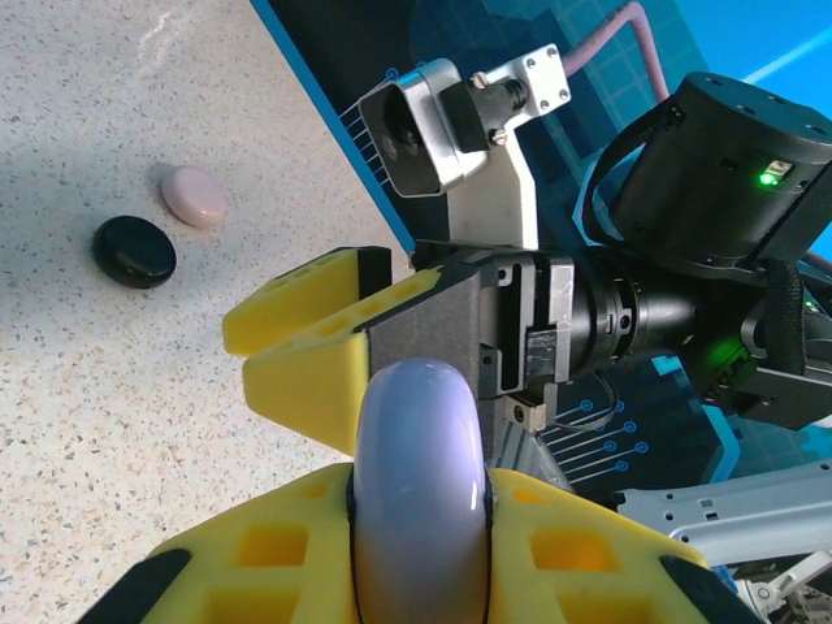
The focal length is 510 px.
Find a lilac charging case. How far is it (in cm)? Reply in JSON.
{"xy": [419, 443], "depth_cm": 7.2}
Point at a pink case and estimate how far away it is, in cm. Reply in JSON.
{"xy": [193, 195], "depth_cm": 37.0}
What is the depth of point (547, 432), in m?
0.763
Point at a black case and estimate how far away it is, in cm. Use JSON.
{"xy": [134, 251], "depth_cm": 30.9}
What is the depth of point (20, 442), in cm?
23.4
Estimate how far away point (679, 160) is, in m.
0.177
